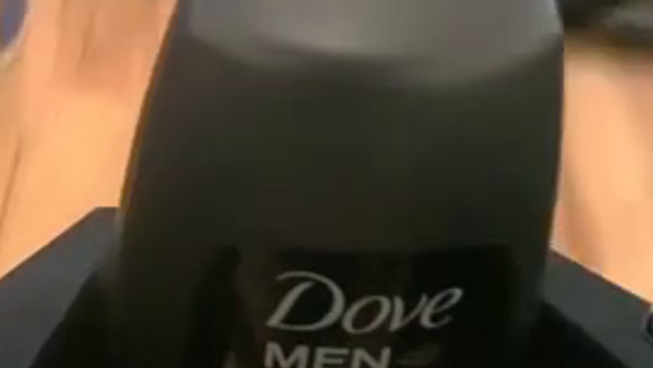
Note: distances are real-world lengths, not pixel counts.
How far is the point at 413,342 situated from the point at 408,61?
2.6cm

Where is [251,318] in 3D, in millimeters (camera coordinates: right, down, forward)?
(-7, 12, 70)

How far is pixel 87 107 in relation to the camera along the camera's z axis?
0.392 m

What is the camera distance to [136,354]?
2.77 inches

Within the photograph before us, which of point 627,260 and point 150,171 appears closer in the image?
point 150,171

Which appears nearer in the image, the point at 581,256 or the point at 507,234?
the point at 507,234

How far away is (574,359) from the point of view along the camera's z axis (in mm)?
69

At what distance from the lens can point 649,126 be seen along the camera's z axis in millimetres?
522

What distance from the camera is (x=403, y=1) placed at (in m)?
0.067

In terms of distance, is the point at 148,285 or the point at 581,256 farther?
the point at 581,256

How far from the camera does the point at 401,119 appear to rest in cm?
6.5

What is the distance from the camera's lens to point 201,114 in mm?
67

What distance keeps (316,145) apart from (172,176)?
0.014m

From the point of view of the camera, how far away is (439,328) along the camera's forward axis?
73mm

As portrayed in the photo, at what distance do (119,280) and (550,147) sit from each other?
4.3 centimetres

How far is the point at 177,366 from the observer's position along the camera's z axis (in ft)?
0.240

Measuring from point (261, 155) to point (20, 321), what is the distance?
2.7 cm

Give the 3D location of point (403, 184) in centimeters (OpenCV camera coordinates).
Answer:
(0.6, 0.0, 6.7)

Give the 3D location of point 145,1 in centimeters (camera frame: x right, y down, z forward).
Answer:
(-10.7, -10.7, 44.3)

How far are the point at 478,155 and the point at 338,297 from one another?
1.7 centimetres
